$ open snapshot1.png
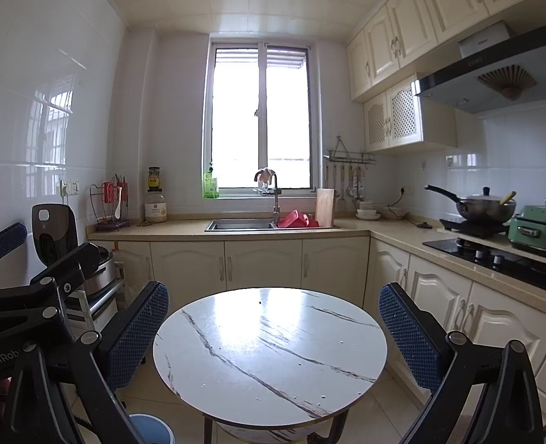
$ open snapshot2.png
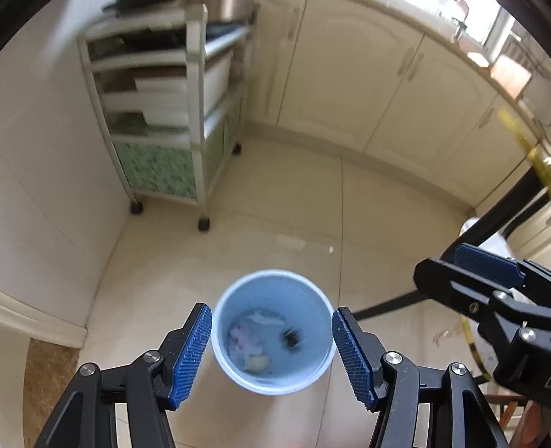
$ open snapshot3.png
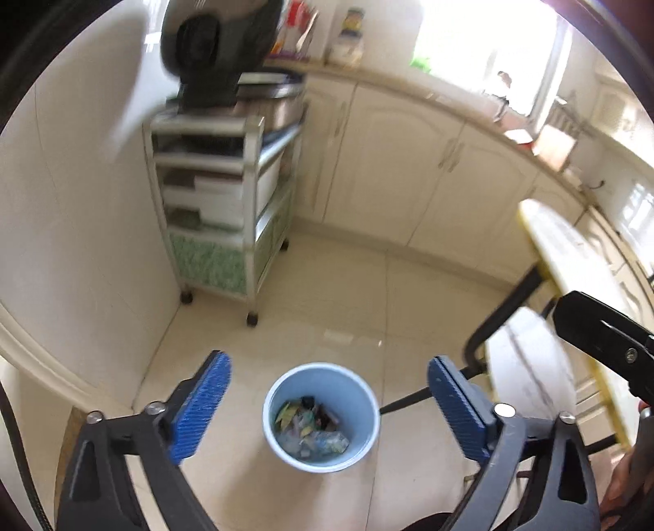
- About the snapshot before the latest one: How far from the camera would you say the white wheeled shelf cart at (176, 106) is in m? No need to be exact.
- 0.5 m
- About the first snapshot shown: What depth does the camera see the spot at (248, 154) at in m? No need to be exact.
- 2.0 m
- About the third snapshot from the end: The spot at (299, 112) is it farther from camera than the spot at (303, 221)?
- yes
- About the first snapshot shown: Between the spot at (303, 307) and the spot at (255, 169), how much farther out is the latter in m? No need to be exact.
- 1.3 m
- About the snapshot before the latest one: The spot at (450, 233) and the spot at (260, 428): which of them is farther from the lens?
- the spot at (450, 233)
